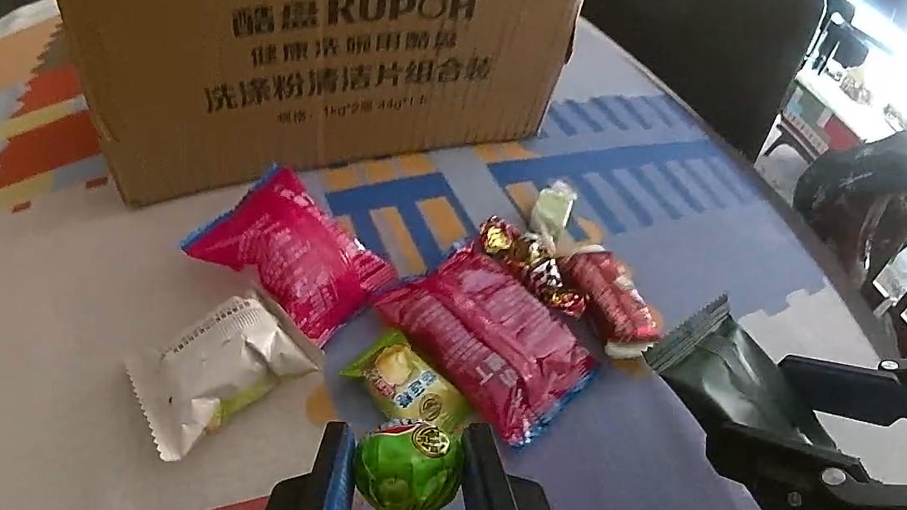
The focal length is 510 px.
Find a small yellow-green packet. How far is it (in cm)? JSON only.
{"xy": [406, 387], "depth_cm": 17.1}
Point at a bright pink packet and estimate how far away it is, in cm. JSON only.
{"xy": [313, 267], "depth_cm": 18.0}
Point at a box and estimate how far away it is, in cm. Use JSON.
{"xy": [309, 8], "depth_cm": 17.2}
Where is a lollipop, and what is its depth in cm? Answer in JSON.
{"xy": [411, 465], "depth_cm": 10.7}
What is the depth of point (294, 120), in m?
0.22
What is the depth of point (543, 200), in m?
0.24
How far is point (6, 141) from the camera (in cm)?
25.8
